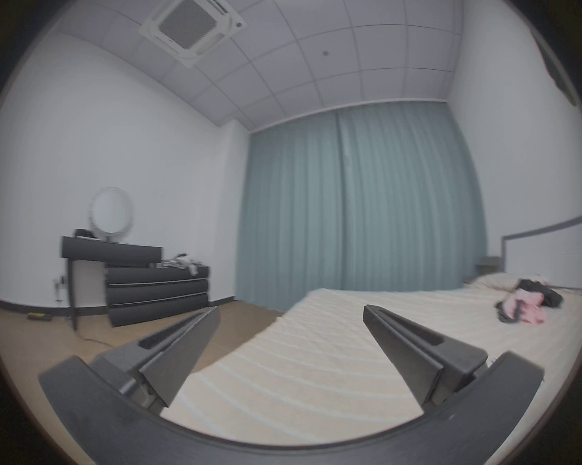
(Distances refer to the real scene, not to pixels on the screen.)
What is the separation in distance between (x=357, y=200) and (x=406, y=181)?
62.8 centimetres

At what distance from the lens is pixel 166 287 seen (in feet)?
4.34

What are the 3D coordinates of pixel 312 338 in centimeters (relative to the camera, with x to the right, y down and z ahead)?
(8.7, 42.3, 54.9)

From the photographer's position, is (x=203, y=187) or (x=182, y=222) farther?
(x=203, y=187)

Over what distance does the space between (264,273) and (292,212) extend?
0.88 m

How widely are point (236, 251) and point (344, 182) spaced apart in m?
1.76

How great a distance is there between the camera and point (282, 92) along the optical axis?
1725mm

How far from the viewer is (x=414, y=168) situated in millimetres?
1467

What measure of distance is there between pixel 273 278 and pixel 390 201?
66.02 inches

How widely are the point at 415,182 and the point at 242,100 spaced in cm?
256.8

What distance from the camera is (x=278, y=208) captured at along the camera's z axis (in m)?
2.10

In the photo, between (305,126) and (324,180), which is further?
(305,126)

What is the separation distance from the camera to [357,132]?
1805 millimetres

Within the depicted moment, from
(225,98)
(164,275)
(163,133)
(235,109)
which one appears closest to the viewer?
(164,275)

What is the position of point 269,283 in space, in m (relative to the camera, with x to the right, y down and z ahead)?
(-0.267, 0.662, 1.979)

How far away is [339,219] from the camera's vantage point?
5.775 ft

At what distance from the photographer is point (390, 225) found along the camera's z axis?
1526 millimetres

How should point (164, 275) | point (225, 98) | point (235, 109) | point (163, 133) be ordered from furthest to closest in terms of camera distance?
point (235, 109) → point (225, 98) → point (163, 133) → point (164, 275)

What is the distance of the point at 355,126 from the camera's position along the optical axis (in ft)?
5.98

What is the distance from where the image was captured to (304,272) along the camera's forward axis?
5.990ft

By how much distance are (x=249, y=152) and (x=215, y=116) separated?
0.86 metres

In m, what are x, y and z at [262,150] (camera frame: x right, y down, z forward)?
(-0.446, -1.353, 2.381)

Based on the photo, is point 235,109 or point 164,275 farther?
point 235,109
